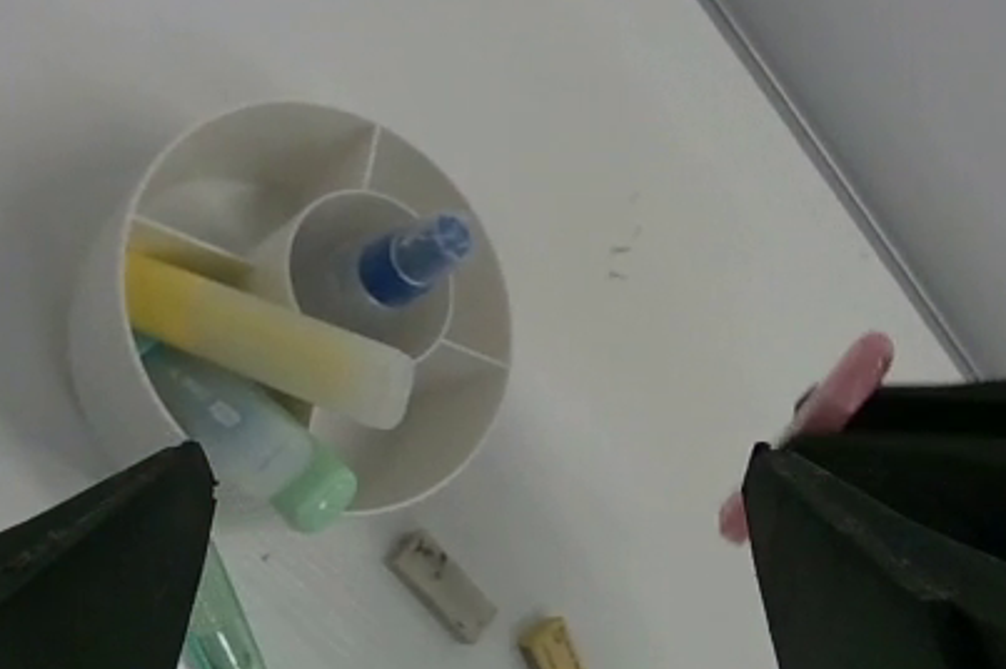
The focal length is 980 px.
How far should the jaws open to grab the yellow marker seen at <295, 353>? Roughly 23 millimetres.
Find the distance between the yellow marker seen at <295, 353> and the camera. Depth: 283 millimetres.
